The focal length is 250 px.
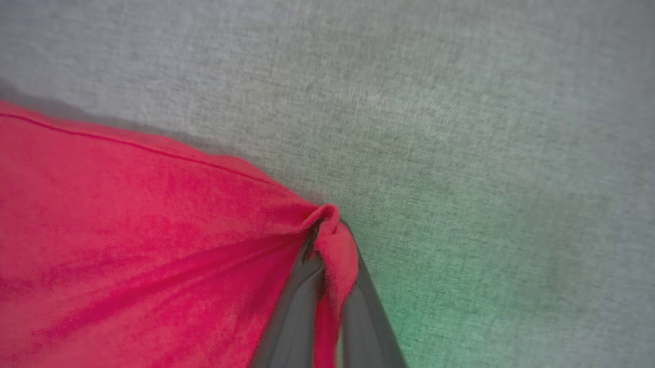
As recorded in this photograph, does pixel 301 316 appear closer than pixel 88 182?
Yes

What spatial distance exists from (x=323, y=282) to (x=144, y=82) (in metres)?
0.10

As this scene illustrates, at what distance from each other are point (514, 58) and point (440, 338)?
111 millimetres

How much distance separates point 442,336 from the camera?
9.7 centimetres

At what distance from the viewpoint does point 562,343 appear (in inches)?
3.82

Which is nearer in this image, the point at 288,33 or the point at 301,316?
the point at 301,316

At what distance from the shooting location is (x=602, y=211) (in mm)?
94

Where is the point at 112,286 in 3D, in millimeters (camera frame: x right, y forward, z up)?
(-82, 93, -39)

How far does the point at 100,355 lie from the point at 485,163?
169 millimetres

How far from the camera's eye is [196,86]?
9.5 centimetres

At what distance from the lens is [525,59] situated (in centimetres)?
9.2

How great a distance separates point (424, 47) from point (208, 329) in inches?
5.26

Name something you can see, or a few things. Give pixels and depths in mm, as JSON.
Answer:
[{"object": "garment", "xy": [153, 266], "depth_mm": 93}]

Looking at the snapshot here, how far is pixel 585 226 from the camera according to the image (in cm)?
9.4

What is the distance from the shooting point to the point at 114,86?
0.316 feet

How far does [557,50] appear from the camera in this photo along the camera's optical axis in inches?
3.61

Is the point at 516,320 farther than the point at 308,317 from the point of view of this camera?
Yes

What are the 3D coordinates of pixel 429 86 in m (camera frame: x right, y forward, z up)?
(0.038, 0.093, 0.036)
